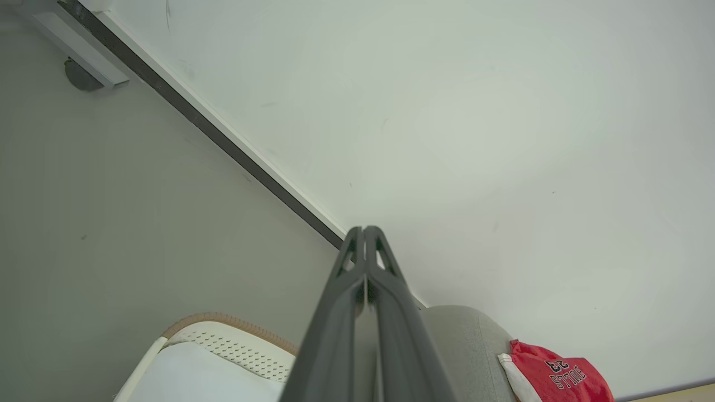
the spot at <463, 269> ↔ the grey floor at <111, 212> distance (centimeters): 88.2
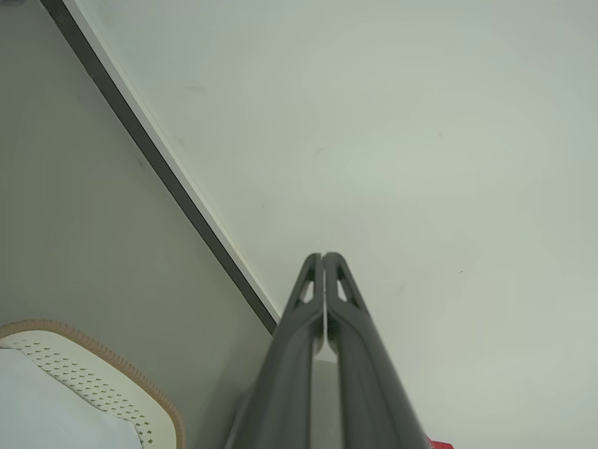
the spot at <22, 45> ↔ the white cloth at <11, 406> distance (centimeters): 55.1
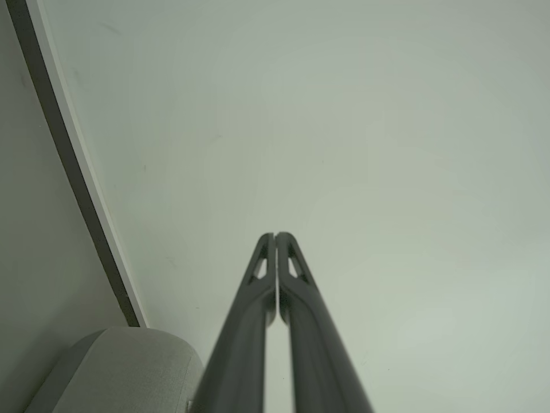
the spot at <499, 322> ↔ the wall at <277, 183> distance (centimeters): 85.1
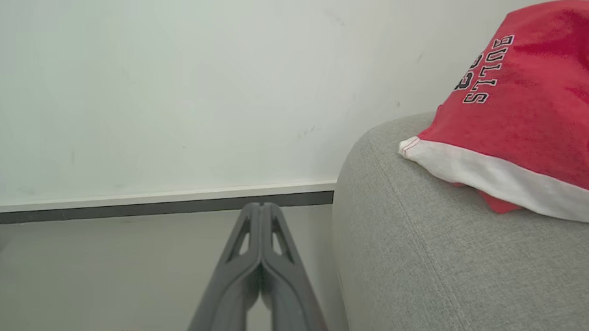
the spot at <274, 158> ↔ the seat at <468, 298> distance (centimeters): 55.7
